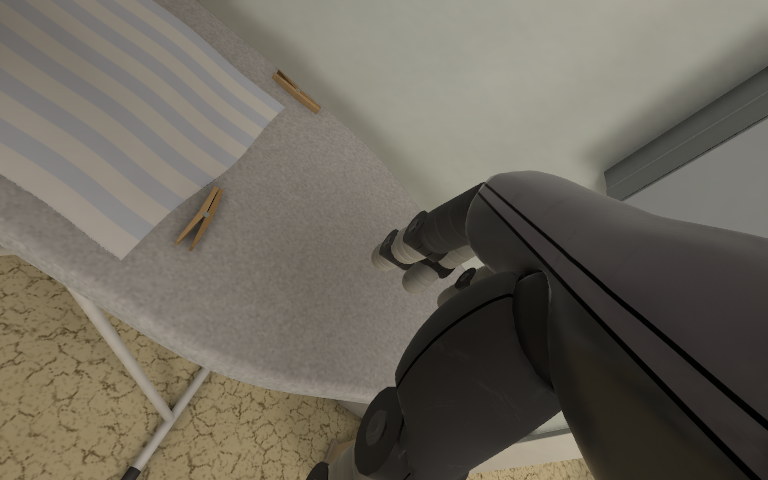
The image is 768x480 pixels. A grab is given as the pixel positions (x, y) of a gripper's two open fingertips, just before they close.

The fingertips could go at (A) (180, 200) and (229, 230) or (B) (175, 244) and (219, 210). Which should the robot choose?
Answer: A

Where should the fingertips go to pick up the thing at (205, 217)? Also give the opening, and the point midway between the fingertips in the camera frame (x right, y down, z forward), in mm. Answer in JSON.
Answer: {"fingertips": [[184, 209], [221, 228]], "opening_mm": 35, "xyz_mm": [-166, -19, 378]}

